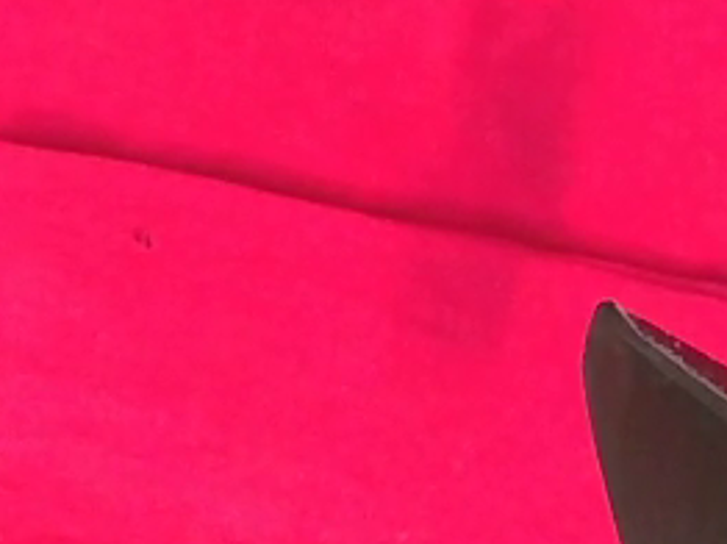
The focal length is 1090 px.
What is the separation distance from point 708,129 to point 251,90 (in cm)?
11.9

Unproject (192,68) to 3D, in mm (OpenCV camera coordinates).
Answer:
(-46, -54, 284)

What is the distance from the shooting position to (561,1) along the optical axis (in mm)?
279

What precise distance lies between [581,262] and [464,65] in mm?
60

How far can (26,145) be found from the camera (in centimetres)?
28.8

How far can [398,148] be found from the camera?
0.286 meters

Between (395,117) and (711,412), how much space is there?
18.5 cm

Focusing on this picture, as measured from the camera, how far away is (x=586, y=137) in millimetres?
284

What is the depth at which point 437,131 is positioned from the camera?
0.285 meters

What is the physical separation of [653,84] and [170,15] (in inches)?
5.01

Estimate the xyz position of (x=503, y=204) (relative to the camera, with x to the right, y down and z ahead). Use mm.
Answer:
(36, -18, 287)

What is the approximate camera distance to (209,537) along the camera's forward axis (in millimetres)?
304

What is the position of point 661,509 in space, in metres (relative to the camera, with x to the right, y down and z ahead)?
(0.033, 0.026, 0.125)

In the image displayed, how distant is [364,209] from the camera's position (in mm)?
288

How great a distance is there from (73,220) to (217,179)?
0.136ft

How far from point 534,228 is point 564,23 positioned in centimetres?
5.4

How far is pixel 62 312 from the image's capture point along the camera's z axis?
0.295m

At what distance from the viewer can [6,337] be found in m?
0.296
